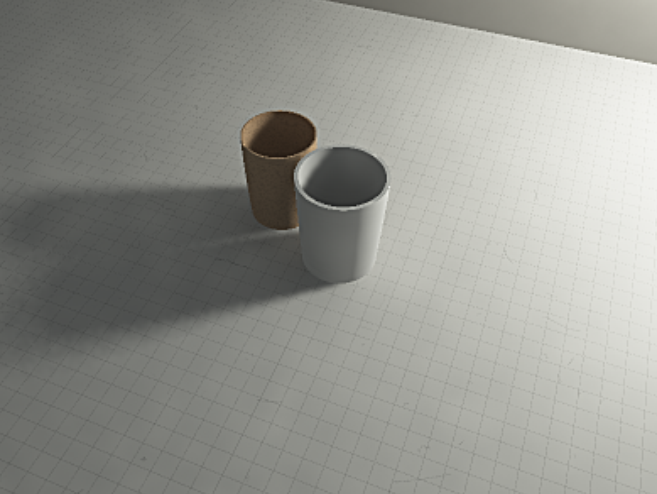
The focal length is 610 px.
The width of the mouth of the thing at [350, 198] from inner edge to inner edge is 6.8 cm.
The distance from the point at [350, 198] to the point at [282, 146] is 8.4 cm.
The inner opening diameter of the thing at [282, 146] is 6.1 cm.
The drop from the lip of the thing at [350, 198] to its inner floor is 8.7 cm.
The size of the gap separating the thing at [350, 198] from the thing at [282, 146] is 0.9 cm.
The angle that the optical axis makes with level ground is 48 degrees.
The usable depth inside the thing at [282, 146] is 8.0 cm.
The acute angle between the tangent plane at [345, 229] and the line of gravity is 3 degrees.
